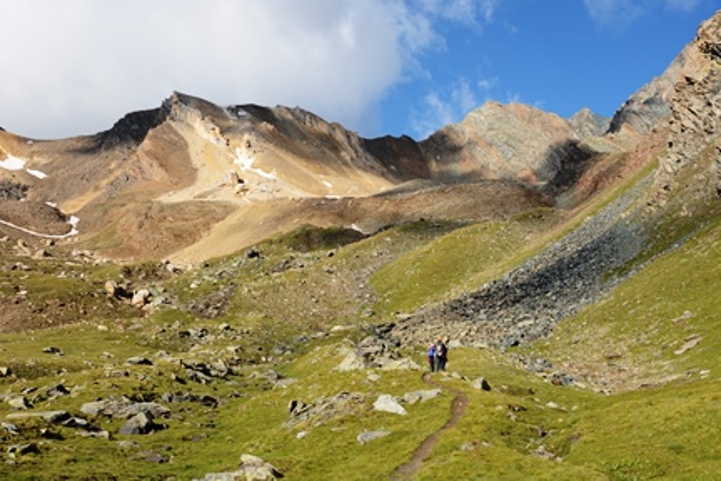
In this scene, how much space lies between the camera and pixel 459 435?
1585 inches

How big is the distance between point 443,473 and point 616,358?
31314mm

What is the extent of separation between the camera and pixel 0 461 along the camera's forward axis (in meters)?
41.2

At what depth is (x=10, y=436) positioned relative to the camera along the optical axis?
45.8 meters

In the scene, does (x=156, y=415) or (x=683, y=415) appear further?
(x=156, y=415)

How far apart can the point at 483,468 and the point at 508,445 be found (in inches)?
216

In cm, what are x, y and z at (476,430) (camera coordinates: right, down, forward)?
(815, 1336, 4105)

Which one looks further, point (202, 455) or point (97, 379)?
point (97, 379)

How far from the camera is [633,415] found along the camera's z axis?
3870 centimetres

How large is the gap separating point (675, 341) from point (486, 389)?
62.1 feet

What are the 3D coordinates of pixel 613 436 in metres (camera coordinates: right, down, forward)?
(15.73, 12.25, 36.38)

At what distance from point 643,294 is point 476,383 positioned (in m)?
27.6

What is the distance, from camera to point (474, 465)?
35287mm

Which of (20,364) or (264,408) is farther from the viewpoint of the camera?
(20,364)

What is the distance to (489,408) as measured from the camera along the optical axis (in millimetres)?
45468

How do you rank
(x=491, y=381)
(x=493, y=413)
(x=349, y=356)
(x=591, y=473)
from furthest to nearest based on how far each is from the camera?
(x=349, y=356), (x=491, y=381), (x=493, y=413), (x=591, y=473)

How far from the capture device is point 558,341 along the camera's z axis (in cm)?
6950

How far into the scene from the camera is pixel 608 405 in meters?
45.0

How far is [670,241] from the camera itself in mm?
78287

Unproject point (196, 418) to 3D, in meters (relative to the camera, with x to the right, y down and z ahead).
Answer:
(-16.62, 18.06, 59.06)

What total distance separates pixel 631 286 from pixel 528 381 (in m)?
23.8

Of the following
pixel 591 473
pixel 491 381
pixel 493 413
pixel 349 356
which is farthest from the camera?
pixel 349 356

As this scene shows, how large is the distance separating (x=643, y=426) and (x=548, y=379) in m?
21.6
